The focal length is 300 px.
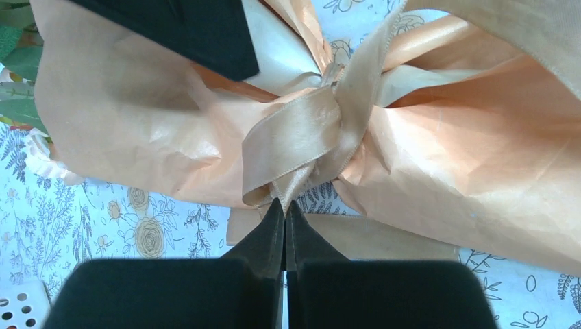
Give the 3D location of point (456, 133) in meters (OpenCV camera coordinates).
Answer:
(0.066, -0.014, 0.118)

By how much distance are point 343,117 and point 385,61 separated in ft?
0.098

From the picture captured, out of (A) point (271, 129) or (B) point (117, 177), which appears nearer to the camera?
(A) point (271, 129)

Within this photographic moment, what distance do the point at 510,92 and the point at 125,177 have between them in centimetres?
21.1

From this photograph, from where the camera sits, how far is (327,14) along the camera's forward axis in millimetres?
190

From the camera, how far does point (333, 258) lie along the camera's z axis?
3.05 inches

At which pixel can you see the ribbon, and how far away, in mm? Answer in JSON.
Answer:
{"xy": [302, 133], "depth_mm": 122}

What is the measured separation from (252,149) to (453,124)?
0.085m

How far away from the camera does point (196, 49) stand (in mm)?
113

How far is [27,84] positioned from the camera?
236 millimetres

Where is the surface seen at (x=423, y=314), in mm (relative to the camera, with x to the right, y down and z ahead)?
(14, 15, 30)

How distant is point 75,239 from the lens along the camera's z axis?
1.022ft

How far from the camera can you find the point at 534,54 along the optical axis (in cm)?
8.6

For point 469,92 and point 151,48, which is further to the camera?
point 151,48

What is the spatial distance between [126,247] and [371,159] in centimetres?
25.2

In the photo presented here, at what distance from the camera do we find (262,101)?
151 millimetres

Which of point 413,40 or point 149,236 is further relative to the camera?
point 149,236

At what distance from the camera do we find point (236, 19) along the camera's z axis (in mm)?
115
